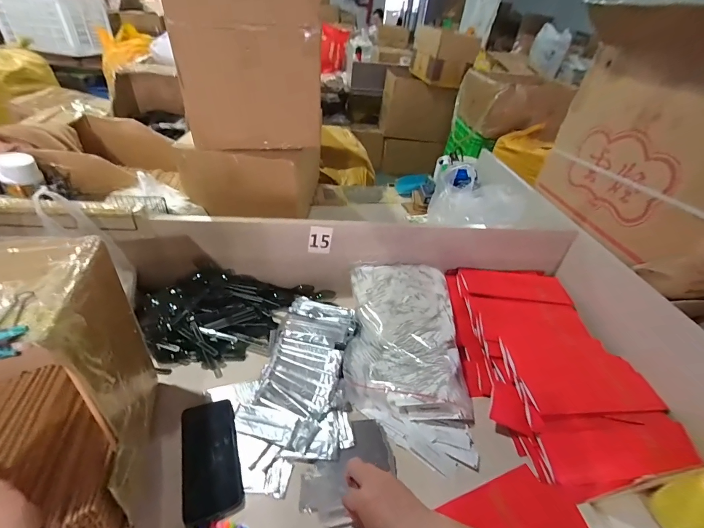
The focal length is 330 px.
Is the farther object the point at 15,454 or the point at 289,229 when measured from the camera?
the point at 289,229

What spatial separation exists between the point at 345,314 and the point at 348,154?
51.93 inches

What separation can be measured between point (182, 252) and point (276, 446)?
0.432 m

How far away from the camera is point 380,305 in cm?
70.4

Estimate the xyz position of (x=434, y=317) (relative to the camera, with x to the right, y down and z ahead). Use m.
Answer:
(0.177, 0.114, 0.697)

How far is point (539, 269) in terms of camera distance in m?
0.861

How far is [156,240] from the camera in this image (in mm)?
669

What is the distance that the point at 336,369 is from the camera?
581 mm

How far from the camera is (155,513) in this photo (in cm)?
45.2

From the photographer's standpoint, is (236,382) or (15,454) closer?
(15,454)

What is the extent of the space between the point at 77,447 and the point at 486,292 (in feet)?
2.800

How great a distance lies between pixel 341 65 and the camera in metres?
2.557

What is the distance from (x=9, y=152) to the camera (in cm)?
74.4

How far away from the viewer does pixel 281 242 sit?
2.388 ft

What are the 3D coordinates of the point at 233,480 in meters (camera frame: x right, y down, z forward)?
(-0.179, 0.327, 0.494)

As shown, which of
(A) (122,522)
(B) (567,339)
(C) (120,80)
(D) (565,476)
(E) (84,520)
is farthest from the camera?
(C) (120,80)

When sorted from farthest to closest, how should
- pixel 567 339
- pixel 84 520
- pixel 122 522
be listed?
1. pixel 567 339
2. pixel 122 522
3. pixel 84 520

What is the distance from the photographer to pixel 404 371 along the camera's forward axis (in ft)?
1.993

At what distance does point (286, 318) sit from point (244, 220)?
23.1 centimetres

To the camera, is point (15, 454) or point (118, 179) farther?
point (118, 179)

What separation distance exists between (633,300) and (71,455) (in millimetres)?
1016

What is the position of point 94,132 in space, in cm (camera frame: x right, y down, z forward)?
(-83.0, -42.3, 105.2)

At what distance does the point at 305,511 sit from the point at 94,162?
94.2 cm
